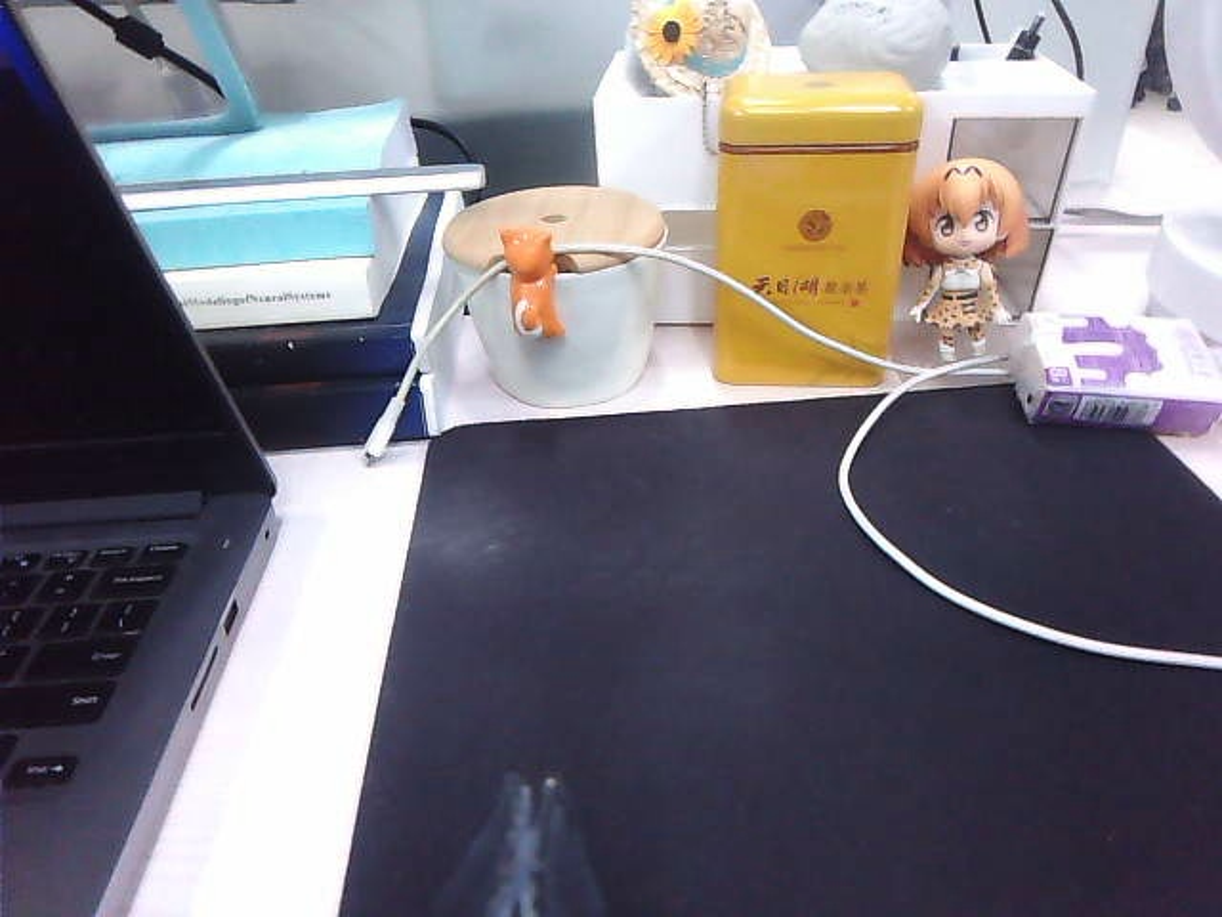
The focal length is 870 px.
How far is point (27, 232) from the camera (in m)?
0.247
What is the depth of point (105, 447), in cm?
31.9
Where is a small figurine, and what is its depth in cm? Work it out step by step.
Pixel: (965, 209)
Edge pixels: (967, 159), (967, 335)
Size in the image = 335 - 159 = 176 px
Physical size ≈ 8.2 cm
Distance = focal length · physical size / size in the image = 870 · 8.2 / 176 = 40.5 cm
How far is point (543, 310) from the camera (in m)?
0.367
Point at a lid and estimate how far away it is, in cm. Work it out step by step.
Pixel: (770, 109)
Edge pixels: (723, 113), (921, 104)
Size in the image = √((921 - 723)² + (113 - 104)²) = 198 px
Physical size ≈ 8.1 cm
Distance = focal length · physical size / size in the image = 870 · 8.1 / 198 = 35.6 cm
